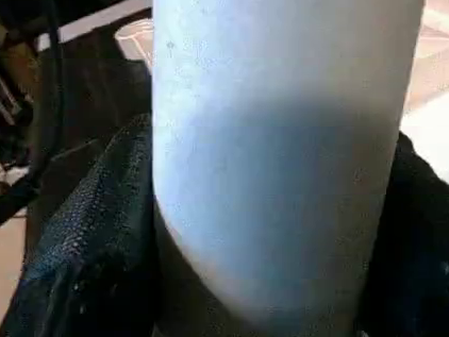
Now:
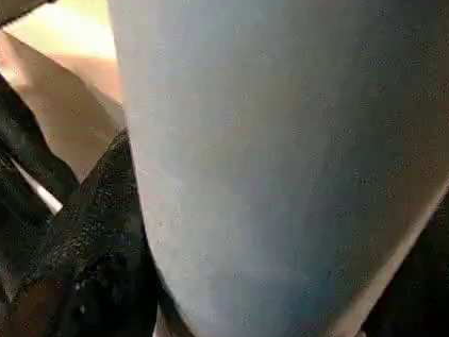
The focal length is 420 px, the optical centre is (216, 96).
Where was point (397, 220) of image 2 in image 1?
on the gripper
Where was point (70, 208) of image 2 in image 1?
on the gripper
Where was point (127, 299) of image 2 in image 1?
on the gripper
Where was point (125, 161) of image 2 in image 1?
on the gripper
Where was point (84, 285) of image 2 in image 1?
on the gripper
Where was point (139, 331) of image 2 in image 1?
on the gripper
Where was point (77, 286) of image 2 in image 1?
on the gripper
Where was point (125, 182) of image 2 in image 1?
on the gripper
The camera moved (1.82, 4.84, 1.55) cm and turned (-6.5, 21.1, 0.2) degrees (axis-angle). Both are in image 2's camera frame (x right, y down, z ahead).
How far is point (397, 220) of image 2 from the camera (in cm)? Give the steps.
Match in image 1: it moves with the camera, so can't triangulate
Depth ≈ 5.8 cm
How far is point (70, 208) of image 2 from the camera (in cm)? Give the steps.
Match in image 1: it moves with the camera, so can't triangulate
Depth ≈ 7.6 cm
